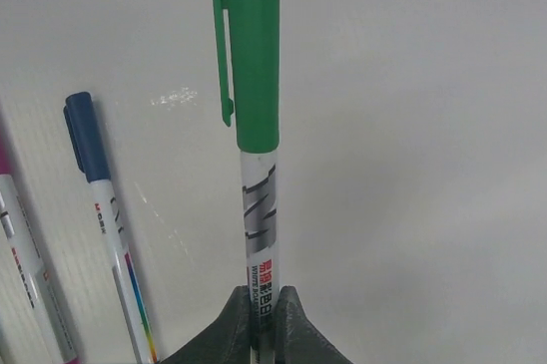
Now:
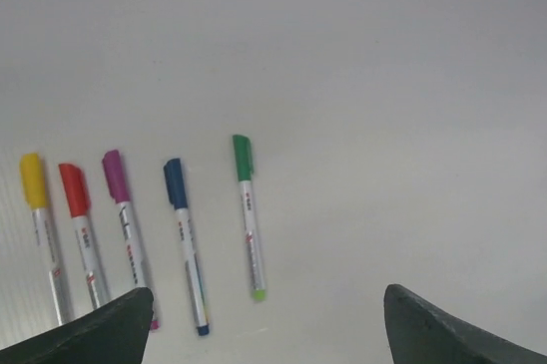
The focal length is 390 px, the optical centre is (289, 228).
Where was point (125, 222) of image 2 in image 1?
[2, 210]
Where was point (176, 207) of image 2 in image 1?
[89, 179]
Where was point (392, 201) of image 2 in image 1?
[456, 147]
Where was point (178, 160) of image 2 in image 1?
[86, 95]
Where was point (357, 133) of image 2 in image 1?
[401, 31]
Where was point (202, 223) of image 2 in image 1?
[138, 201]
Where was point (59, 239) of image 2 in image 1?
out of view
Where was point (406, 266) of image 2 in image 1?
[473, 251]
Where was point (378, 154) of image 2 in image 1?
[435, 66]
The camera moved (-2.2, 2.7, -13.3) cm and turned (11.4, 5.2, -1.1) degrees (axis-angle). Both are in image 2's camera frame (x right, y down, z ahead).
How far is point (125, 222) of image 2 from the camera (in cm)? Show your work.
Match in image 1: (2, 210)
Lens distortion: small
With the camera's turn undone = (2, 210) rotated by (-11.4, -5.2, 1.1) degrees = (-60, 283)
Disparity in x = -60 - 125 = -185 px
Pixels from centre = -60 - 289 = -349 px
Depth = (focal length * move right - pixels from centre * move ahead) / disparity = (390 * (-2.2) - (-349) * (-13.3)) / (-185) = (-858 - 4641.7) / (-185) = -5499.7 / (-185) = 29.7 cm
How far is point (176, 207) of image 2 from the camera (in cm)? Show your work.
Match in image 1: (89, 179)
Lens distortion: small
With the camera's turn undone = (89, 179) rotated by (-11.4, -5.2, 1.1) degrees = (44, 252)
Disparity in x = 44 - 176 = -132 px
Pixels from centre = 44 - 289 = -245 px
Depth = (focal length * move right - pixels from centre * move ahead) / disparity = (390 * (-2.2) - (-245) * (-13.3)) / (-132) = (-858 - 3258.5) / (-132) = -4116.5 / (-132) = 31.2 cm
